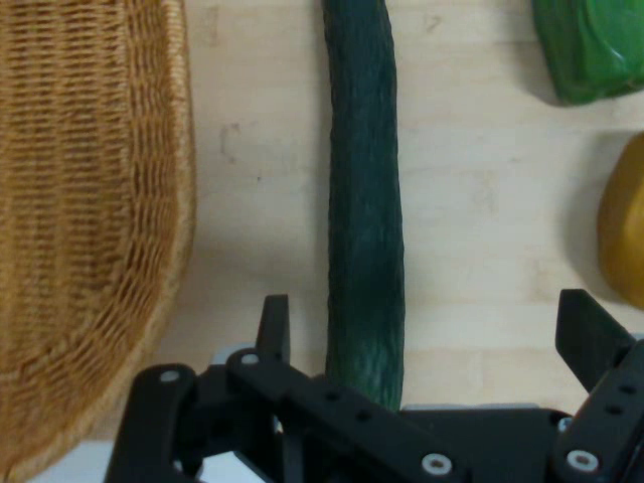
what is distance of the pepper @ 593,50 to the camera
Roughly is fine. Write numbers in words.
Thirty centimetres.
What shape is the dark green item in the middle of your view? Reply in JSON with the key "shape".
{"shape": "long and cylindrical"}
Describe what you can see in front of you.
A long, dark green cucumber lies on a pale wooden surface, with a woven wicker basket to its left. On the right are a bright green object and a rounded yellow one, both cut off by the edge of the view. My black gripper shows along the bottom.
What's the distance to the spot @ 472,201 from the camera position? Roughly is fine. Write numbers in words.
Thirty-four centimetres.
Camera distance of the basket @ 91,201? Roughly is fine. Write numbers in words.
Thirty-three centimetres.
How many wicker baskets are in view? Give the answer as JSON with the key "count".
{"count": 1}
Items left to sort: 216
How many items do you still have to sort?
I still have 216 items to sort.
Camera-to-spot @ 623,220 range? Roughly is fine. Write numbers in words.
Thirty centimetres.
